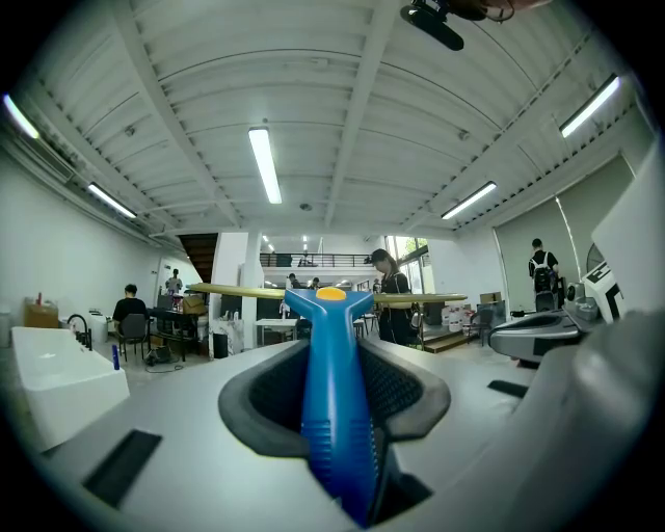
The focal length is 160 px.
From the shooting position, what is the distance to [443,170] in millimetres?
2048

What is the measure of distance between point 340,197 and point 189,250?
14.809 ft

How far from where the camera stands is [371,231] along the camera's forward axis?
3956mm

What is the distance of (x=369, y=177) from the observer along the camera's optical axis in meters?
2.342

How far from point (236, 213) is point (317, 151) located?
2283mm

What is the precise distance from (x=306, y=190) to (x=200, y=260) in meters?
4.011

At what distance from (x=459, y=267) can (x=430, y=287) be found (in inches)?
77.74

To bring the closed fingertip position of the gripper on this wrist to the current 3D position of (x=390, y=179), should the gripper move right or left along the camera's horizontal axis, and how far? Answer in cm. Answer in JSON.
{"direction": "right", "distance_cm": 98.7}

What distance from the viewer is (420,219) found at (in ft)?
10.888

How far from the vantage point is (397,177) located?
7.606 feet

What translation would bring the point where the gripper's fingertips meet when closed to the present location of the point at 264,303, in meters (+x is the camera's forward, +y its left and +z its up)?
(3.146, 1.470, -0.830)

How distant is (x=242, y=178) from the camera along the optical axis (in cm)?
216.1

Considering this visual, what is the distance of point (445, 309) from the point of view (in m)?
3.900

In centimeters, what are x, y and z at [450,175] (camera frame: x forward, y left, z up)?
(211.2, -205.4, 153.1)

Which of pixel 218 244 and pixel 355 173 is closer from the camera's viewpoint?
pixel 355 173

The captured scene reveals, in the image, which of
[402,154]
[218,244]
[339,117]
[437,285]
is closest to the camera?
[339,117]

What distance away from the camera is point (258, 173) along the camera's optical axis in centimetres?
211.2

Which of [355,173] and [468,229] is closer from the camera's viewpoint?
[355,173]

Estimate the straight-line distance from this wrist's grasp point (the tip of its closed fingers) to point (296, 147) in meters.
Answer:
2.307

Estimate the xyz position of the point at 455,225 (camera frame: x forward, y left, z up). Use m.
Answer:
(4.165, -3.953, 1.204)

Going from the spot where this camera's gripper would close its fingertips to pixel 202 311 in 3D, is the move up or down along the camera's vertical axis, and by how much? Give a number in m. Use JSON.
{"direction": "down", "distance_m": 1.129}

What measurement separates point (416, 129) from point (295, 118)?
1.433m

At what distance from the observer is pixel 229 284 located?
3781 millimetres

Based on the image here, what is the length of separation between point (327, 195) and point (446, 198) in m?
2.377

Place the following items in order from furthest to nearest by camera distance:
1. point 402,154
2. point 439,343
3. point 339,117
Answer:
point 439,343 → point 402,154 → point 339,117

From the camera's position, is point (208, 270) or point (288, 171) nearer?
point (288, 171)

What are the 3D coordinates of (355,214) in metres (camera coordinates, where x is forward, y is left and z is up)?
(3.519, -0.575, 1.142)
